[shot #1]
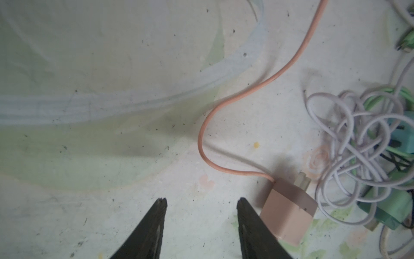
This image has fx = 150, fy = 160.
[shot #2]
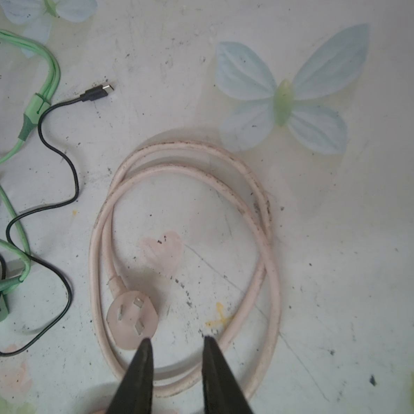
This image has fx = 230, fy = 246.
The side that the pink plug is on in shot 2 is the left.
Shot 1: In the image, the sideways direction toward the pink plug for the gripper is right.
